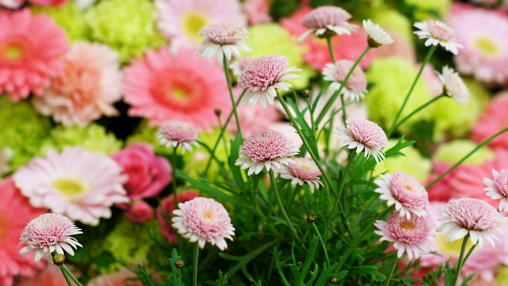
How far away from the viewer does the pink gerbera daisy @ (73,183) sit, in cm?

Roughly 41.2 centimeters.

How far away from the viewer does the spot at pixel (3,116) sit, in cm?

Roughly 44.0 centimeters.

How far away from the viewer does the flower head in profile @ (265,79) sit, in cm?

Roughly 25.2 centimeters.

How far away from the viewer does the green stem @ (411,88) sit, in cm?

Roughly 33.0 centimeters.

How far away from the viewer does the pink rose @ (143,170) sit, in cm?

Roughly 41.3 centimeters.

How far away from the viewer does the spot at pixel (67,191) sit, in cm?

Roughly 40.7 centimeters.

